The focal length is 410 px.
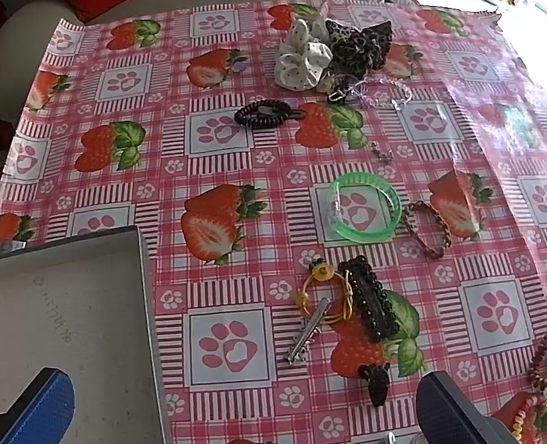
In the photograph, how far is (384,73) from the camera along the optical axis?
519 millimetres

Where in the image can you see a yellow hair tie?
(321, 289)

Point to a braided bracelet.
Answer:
[427,229]

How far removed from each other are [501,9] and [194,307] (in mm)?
2304

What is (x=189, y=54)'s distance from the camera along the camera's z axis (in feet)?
1.782

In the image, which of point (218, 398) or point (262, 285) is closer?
point (218, 398)

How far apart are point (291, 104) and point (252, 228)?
0.175 metres

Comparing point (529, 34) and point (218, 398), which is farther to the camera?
point (529, 34)

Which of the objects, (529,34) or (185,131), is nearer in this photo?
(185,131)

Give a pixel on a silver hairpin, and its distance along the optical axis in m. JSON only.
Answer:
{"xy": [308, 332], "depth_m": 0.329}

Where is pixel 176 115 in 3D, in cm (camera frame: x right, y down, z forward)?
(-11.5, -13.1, 47.5)

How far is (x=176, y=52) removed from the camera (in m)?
0.547

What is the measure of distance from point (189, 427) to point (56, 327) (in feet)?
0.504

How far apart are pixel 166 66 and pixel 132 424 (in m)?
0.455

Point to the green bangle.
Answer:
(368, 208)

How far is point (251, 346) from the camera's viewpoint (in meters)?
0.331

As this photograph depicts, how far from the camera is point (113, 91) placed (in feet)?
1.662

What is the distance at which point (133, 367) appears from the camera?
31.5 centimetres

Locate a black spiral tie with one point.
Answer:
(263,113)

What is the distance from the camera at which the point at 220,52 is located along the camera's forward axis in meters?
0.542

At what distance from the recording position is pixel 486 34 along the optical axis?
59.4 cm

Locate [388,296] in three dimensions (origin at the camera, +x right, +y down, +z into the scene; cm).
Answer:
(10.4, 6.6, 35.4)

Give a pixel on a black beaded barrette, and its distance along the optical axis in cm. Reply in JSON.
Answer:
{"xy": [371, 297], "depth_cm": 34.7}
